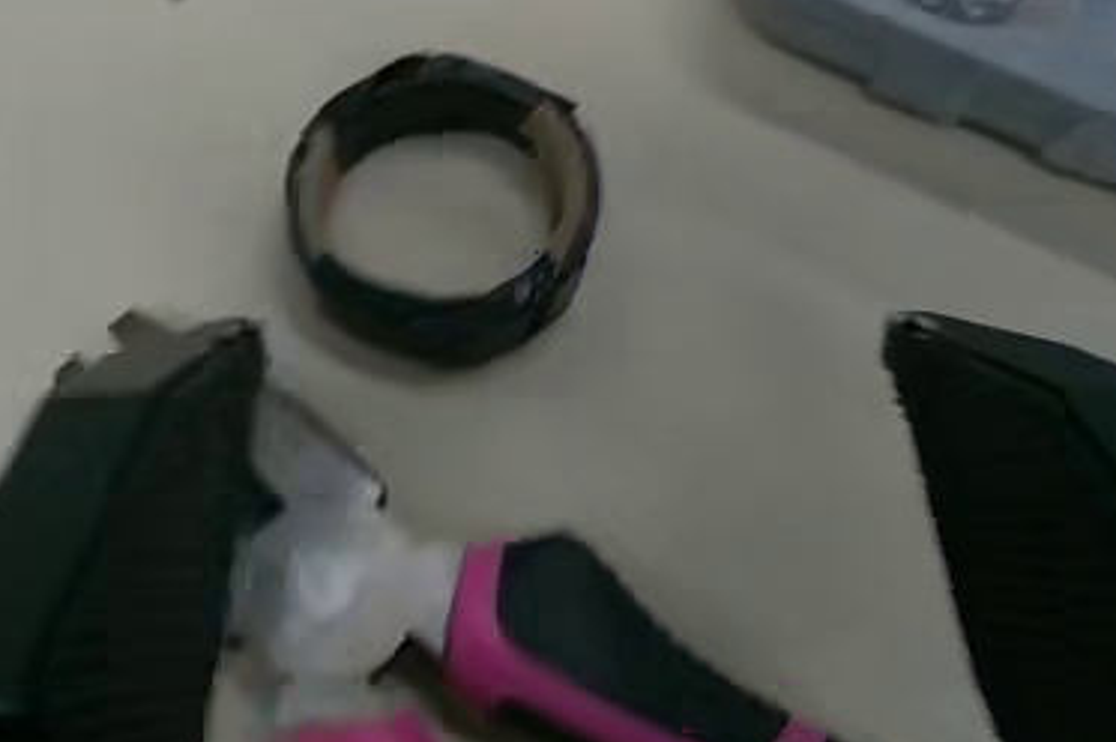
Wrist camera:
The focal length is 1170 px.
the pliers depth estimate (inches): 4.9
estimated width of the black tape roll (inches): 1.6
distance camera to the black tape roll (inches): 6.5
